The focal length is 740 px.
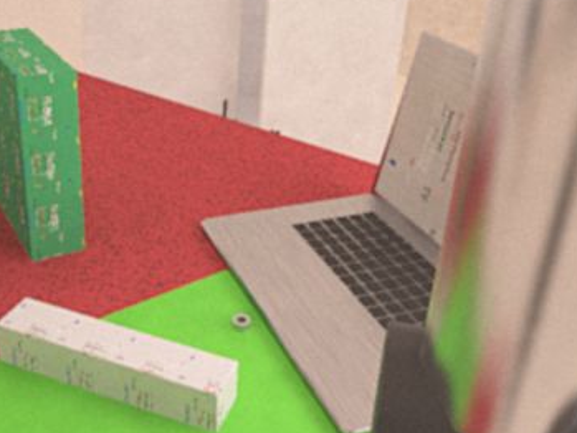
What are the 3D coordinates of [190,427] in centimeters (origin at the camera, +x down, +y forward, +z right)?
(16.9, 60.3, -7.9)

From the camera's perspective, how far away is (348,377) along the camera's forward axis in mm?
655

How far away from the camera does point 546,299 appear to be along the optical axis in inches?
10.32

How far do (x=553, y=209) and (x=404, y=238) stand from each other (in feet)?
2.062

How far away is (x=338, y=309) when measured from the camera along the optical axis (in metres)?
0.739

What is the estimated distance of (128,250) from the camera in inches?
32.36

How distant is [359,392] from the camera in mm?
640

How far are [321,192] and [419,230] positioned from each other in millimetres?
157

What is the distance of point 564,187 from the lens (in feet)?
0.784

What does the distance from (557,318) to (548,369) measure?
0.077 ft

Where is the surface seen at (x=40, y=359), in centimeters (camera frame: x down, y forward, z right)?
(12.3, 62.9, -21.3)

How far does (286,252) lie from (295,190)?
175 millimetres

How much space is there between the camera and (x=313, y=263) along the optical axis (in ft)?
2.650

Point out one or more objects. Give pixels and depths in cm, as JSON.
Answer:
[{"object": "box", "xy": [33, 141], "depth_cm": 72.1}]

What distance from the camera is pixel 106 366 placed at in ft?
1.988
